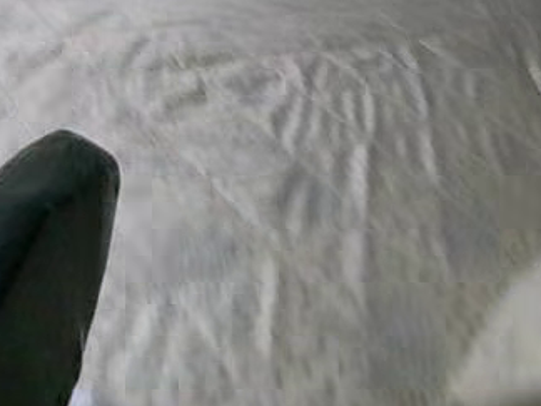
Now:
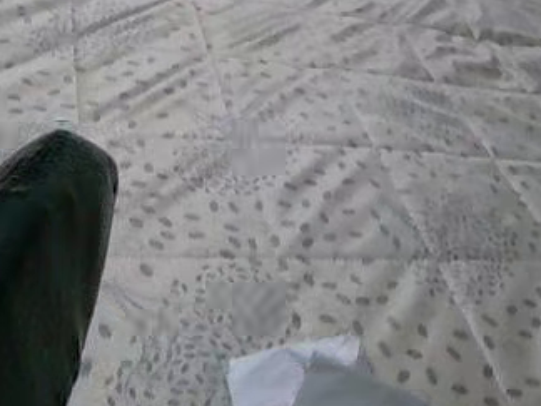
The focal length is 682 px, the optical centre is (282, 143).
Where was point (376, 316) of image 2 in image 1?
[120, 358]
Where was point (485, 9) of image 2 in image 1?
[186, 37]
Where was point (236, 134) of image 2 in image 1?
out of view
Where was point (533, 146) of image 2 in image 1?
[241, 156]
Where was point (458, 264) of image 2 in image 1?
[187, 284]
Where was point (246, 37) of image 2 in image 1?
out of view
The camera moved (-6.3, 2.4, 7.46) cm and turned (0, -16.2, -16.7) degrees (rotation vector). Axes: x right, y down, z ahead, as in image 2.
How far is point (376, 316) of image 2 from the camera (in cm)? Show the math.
Match in image 1: (120, 358)
Lens distortion: small
Corrected for the turn = (120, 358) rotated by (0, 16.2, 16.7) degrees = (261, 324)
Shift in x = 261 - 376 = -115 px
Pixels from centre = 261 - 282 = -21 px
Depth = (focal length · move right - pixels from centre · move ahead) / shift = (682 · (-6.3) - (-21) · 7.46) / (-115) = (-4296.6 - (-156.66)) / (-115) = -4139.94 / (-115) = 36.0 cm
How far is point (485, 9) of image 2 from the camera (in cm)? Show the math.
Match in image 1: (186, 37)
Lens distortion: small
Corrected for the turn = (186, 37) rotated by (0, 16.2, 16.7) degrees = (412, 41)
Shift in x = 412 - 485 = -73 px
Pixels from centre = 412 - 282 = 130 px
Depth = (focal length · move right - pixels from centre · move ahead) / shift = (682 · (-6.3) - 130 · 7.46) / (-73) = (-4296.6 - 969.8) / (-73) = -5266.4 / (-73) = 72.1 cm
